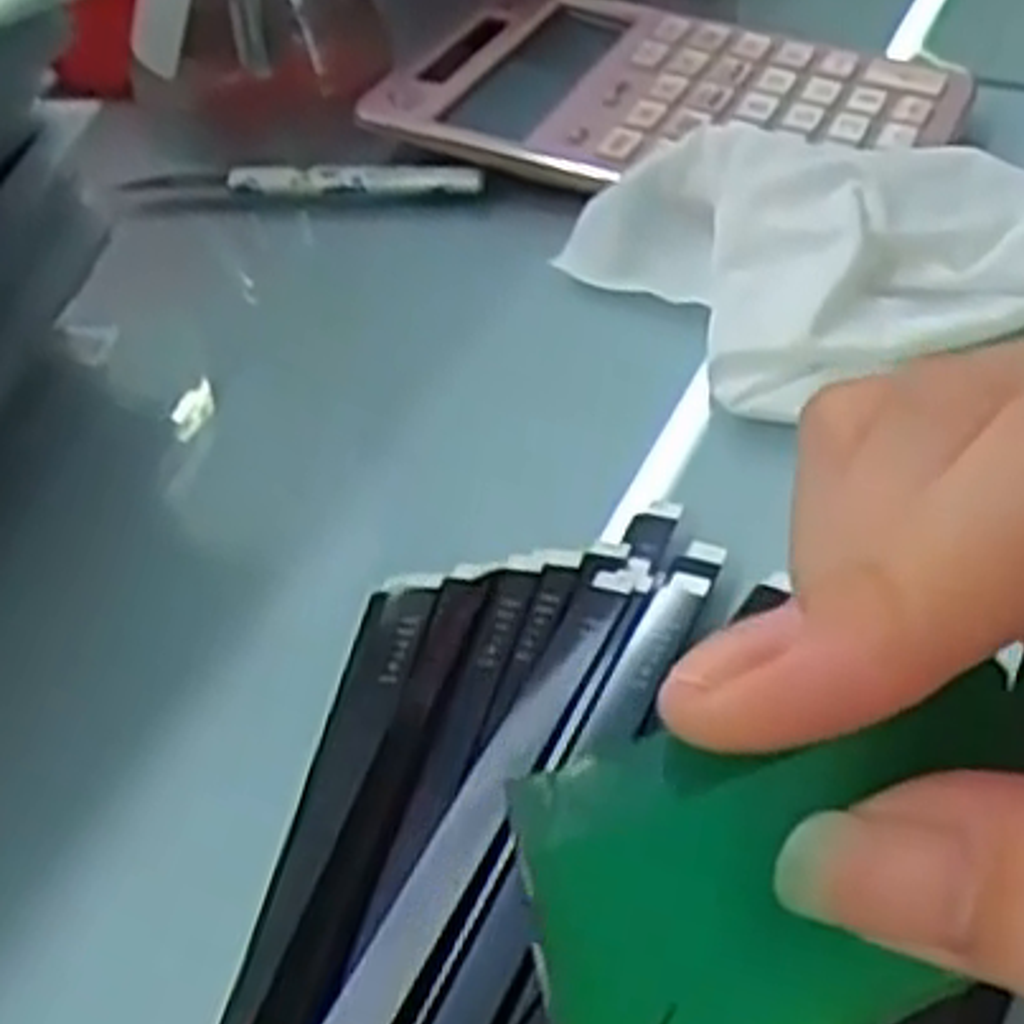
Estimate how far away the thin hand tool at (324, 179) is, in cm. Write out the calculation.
Edges: (125, 181), (484, 181)
Physical size across the view ≈ 11.1 cm
Apparent size = 484 − 125 = 359 px
Focal length ≈ 1480 px
Distance from the camera = focal length × physical size / apparent size = 1480 × 11.1 / 359 = 45.8 cm
